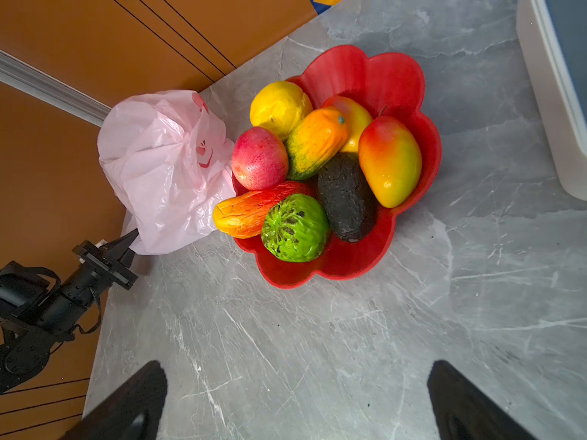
Going by the photo, to move the mango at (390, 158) to where the lemon is, would you go right or left?
Options: right | left

left

To reach the red scalloped dish at (383, 81), which way would the lemon need to slide across the image, right or left?
Options: right | left

right

To get the mango onto the red scalloped dish at (383, 81), is the required image direction down or up?
Options: up | down

up

